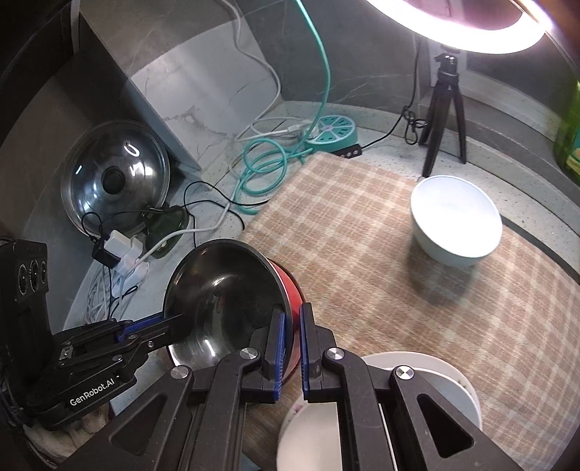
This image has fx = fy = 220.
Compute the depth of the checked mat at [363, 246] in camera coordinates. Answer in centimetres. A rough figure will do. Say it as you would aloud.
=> Twenty-six centimetres
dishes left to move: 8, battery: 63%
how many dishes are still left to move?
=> There are 8 dishes left to move.
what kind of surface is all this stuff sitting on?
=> It's a counter covered with a beige and white checked cloth.
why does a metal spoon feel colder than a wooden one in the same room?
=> Metal conducts heat away from your hand faster than wood does, so it feels colder even at the same temperature.
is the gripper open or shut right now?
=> slightly open
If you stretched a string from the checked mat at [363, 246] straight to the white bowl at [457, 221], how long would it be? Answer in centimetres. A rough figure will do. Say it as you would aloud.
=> Twelve centimetres
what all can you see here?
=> I can see a dark pot or bowl, white bowls and plates, a glass lid, a small tripod, a ring light, a teal cord, some other cables and robot arms.
